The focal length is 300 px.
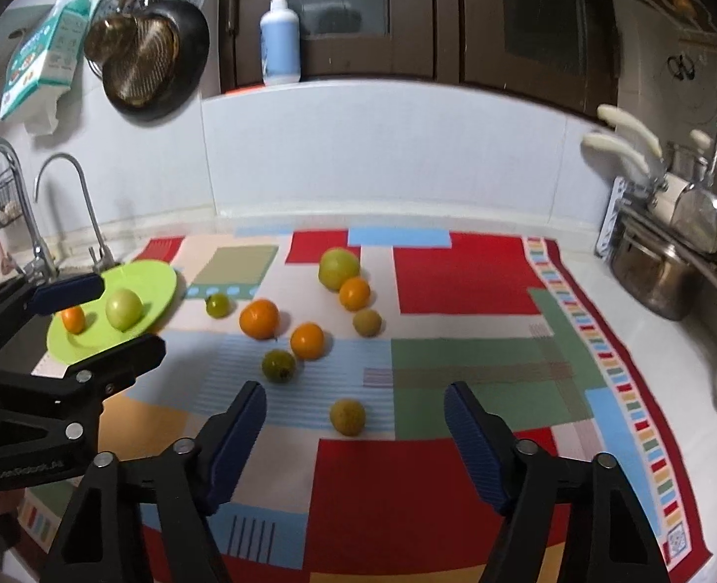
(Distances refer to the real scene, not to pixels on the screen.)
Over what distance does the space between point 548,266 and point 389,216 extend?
26.9 centimetres

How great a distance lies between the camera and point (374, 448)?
0.199m

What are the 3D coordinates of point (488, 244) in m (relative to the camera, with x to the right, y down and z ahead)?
(0.203, -0.074, 0.444)

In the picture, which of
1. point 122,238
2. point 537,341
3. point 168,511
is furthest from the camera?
point 122,238

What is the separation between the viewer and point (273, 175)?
0.450 metres

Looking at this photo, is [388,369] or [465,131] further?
[465,131]

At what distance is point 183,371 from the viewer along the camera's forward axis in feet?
0.828

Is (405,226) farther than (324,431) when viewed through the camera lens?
Yes

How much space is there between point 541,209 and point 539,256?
0.098 metres

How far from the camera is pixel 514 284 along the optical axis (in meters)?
0.375

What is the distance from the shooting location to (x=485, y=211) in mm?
464

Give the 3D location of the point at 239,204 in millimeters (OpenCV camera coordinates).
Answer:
(-203, -149, 478)

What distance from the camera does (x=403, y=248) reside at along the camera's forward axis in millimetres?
447

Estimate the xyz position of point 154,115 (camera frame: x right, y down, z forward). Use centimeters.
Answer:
(-33.8, -29.8, 36.0)

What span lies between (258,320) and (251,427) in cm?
19.5

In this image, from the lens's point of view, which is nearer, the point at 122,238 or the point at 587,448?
the point at 587,448

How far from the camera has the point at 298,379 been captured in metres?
0.254

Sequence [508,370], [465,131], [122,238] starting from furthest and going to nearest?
[122,238]
[465,131]
[508,370]

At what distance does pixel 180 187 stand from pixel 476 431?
1.852 feet

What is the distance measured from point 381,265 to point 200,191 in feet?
1.125

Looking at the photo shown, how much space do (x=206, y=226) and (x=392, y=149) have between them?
339mm

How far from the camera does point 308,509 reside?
6.28 inches

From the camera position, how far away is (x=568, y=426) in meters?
0.198
